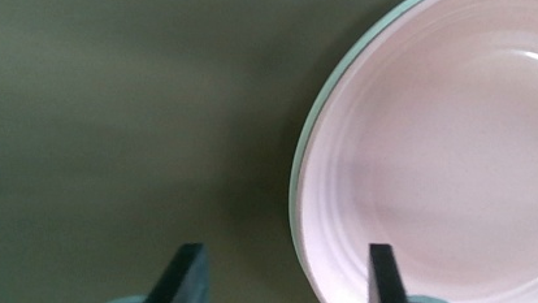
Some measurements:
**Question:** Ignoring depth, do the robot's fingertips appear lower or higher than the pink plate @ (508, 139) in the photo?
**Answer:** In the photo, the robot's fingertips appear lower than the pink plate @ (508, 139).

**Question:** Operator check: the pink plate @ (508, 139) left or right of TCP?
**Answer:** Right for the pink plate @ (508, 139).

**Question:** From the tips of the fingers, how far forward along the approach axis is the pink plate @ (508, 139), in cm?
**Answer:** 8 cm ahead.

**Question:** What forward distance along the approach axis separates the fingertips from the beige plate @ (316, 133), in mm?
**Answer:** 42 mm in the pointing direction.

